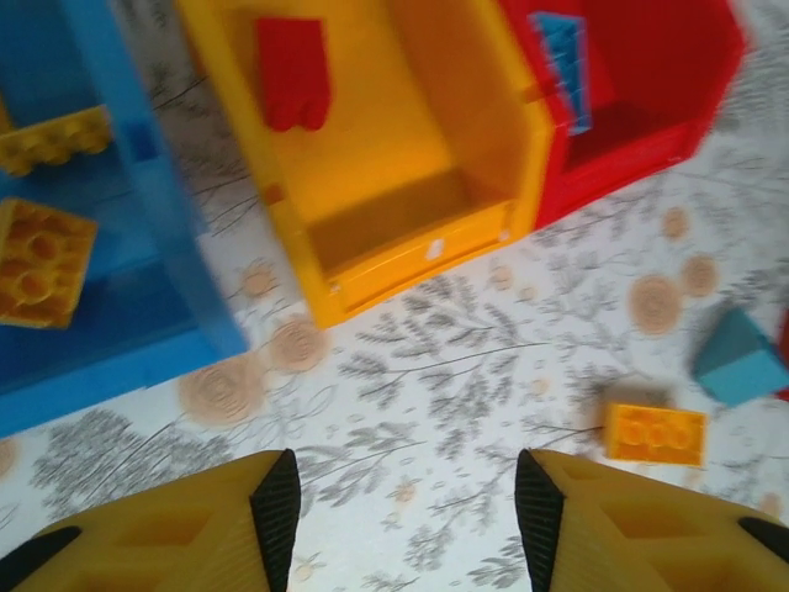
<question>is the orange lego near (44, 241) right of the gripper? Write 1 for yes and 0 for no.</question>
<answer>0</answer>
<question>I need the gripper to get away from the yellow bin near (421, 178). In the image, should it go down or up?</question>
<answer>down</answer>
<question>If the yellow bin near (421, 178) were picked up and set down at the orange lego near (44, 241), which way would it have moved across the image: left or right?</question>
<answer>left</answer>
<question>Imagine someone sliding the orange lego near (44, 241) over to the blue brick near (737, 366). Right or left, in the image?</question>
<answer>right</answer>
<question>Is 0.08 metres of forward travel enough to carry the fingertips beyond the point where they line up with the yellow bin near (421, 178)? Write 1 for yes and 0 for no.</question>
<answer>0</answer>
<question>With respect to the picture, does the yellow bin near (421, 178) head down or up to reach the blue brick near (737, 366)?</question>
<answer>down</answer>
